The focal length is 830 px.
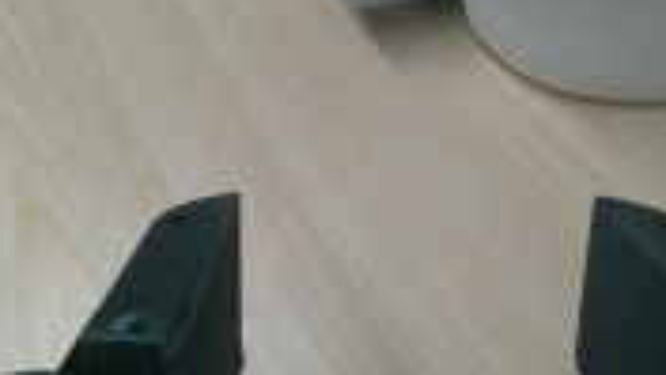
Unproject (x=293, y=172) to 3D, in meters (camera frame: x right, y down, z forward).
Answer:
(-0.010, -0.004, 0.218)

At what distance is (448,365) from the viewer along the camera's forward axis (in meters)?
0.18

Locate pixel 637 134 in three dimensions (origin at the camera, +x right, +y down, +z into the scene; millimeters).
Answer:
(76, -13, 206)

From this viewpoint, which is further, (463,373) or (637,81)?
(637,81)

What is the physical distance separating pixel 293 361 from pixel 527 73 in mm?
96

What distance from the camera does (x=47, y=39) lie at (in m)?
0.27

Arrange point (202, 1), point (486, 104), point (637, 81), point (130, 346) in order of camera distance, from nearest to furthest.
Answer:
1. point (130, 346)
2. point (637, 81)
3. point (486, 104)
4. point (202, 1)

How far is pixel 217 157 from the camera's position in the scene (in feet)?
0.74

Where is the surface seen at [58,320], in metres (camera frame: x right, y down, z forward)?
(-0.068, 0.033, 0.204)

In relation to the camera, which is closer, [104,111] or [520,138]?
[520,138]

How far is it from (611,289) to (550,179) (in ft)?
0.36

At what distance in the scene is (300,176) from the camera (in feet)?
0.71

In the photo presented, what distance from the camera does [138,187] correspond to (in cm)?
22.4

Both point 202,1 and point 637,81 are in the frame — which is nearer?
point 637,81

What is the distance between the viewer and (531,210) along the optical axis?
0.20m

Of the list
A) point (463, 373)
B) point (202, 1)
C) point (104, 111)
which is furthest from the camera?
point (202, 1)

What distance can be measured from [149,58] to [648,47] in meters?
0.14

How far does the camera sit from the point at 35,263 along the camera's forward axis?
8.48 inches

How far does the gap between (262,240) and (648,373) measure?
13.0cm

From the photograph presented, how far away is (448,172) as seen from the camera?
0.686ft

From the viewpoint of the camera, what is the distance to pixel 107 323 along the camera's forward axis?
2.94 inches

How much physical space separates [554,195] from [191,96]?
107 mm

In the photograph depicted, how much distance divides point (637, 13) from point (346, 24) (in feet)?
0.30
